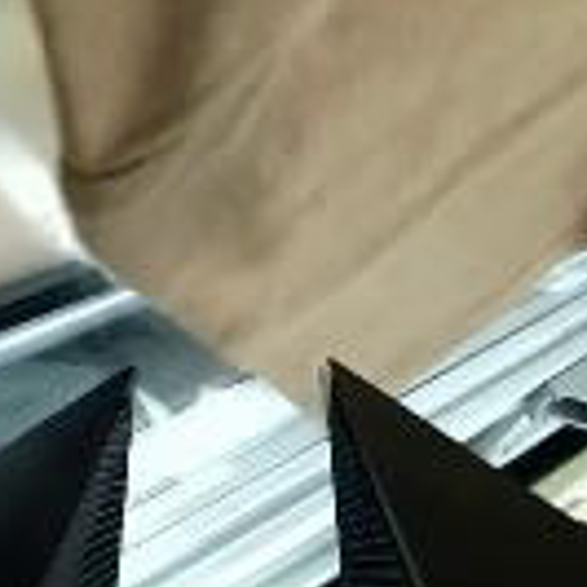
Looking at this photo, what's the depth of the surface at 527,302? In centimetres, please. 37.6cm
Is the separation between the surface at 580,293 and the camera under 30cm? no
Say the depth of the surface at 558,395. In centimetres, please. 40.2cm
